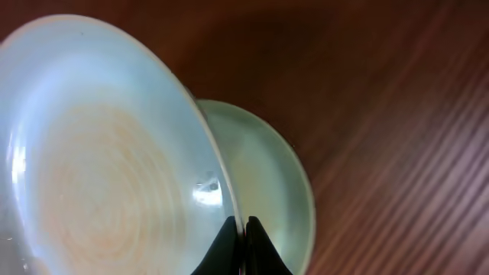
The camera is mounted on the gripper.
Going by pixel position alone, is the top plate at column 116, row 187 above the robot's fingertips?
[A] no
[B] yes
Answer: B
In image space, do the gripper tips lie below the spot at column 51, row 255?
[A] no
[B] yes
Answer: A
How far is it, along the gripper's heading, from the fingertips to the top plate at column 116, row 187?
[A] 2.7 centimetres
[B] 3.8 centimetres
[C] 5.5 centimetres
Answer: A
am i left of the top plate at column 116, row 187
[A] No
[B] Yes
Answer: A
